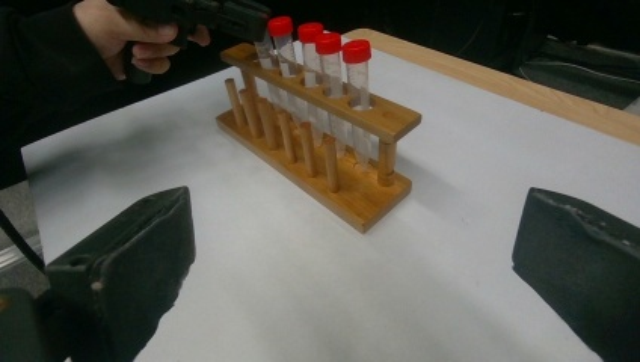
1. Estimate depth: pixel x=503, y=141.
348 millimeters
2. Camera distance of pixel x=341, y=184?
301 millimeters
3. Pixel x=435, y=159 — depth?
337 millimeters
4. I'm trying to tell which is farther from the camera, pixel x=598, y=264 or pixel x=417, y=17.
pixel x=417, y=17
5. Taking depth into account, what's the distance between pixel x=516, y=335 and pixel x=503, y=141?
210 millimeters
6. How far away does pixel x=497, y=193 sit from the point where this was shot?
297 millimeters
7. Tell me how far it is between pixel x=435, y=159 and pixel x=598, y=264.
283 millimeters
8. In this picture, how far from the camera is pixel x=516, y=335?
210 millimeters
